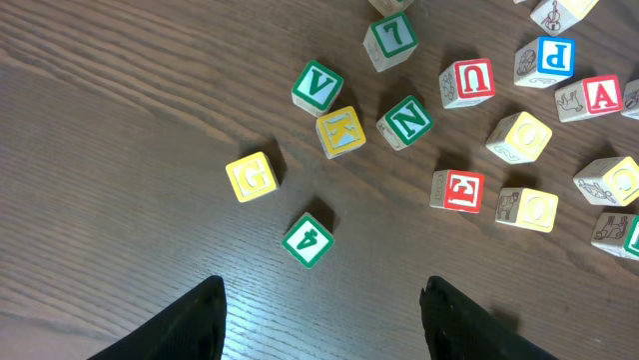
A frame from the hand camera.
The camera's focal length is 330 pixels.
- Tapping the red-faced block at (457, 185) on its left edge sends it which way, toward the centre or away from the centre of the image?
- away from the centre
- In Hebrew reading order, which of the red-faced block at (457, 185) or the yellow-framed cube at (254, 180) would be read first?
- the red-faced block
